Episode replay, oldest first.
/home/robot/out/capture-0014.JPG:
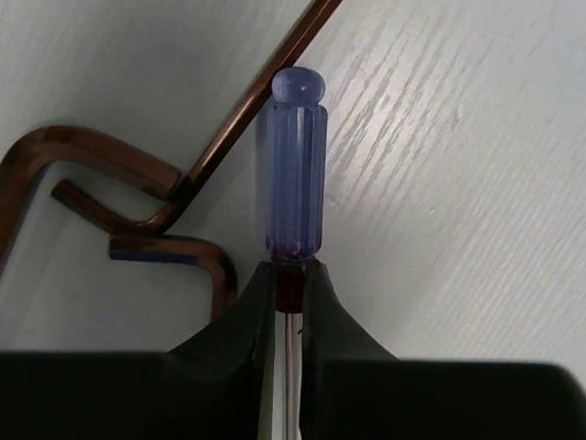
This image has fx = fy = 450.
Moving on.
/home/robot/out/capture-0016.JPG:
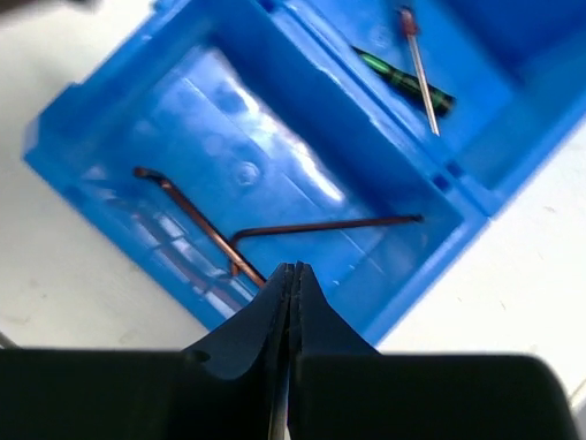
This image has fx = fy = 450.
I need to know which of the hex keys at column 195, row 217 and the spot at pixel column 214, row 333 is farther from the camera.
The hex keys at column 195, row 217 lies farther out.

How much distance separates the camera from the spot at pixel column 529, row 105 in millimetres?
That's 315 millimeters.

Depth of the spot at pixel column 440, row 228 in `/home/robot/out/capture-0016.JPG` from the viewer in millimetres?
The camera is 267 millimeters from the spot at pixel column 440, row 228 in `/home/robot/out/capture-0016.JPG`.

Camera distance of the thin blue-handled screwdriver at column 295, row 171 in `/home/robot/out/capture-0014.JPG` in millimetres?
Looks like 131 millimeters.

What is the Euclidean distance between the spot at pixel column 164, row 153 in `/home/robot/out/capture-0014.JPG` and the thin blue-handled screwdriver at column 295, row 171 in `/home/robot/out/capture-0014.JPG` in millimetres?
It comes to 42 millimeters.

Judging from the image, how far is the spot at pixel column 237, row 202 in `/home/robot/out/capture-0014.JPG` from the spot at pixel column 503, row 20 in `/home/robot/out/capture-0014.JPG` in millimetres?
I'd say 100 millimeters.

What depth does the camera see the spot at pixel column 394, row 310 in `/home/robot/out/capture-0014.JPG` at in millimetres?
Approximately 160 millimeters.

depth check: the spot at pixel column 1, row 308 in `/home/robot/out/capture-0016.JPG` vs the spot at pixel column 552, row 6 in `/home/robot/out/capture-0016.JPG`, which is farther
The spot at pixel column 1, row 308 in `/home/robot/out/capture-0016.JPG` lies farther out.

